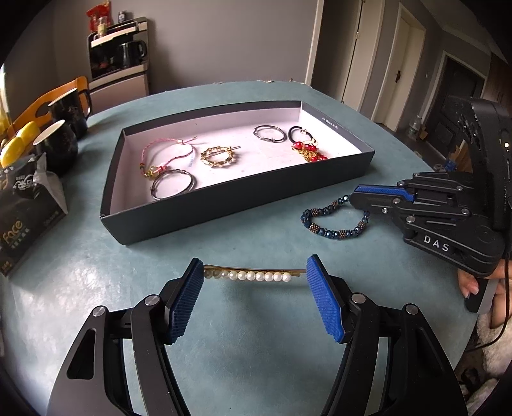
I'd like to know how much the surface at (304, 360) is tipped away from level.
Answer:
0 deg
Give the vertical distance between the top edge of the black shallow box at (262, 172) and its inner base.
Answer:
0.038 m
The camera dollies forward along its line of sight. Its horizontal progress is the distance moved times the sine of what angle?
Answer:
42 deg
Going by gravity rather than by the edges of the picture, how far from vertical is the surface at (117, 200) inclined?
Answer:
4 deg
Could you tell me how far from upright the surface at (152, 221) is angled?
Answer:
2 deg
